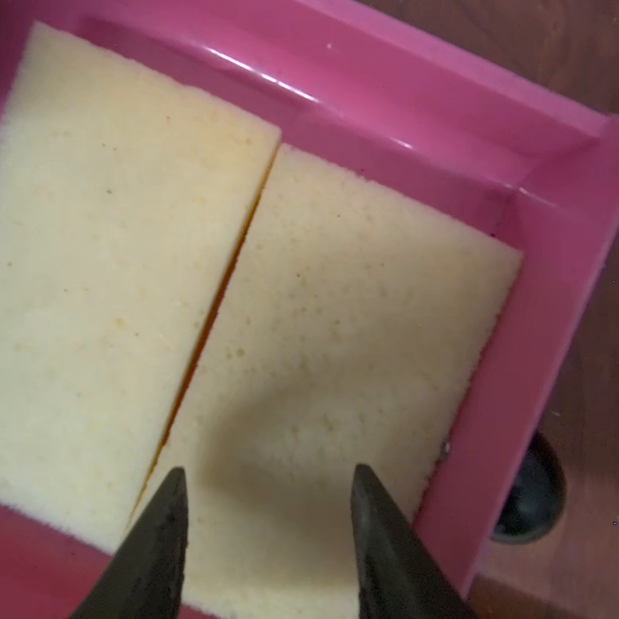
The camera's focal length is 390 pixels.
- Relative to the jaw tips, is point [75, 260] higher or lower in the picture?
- higher
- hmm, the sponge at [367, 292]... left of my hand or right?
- right
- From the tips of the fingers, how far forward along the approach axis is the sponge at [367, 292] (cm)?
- 2.6 centimeters
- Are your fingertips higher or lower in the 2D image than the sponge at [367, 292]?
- lower
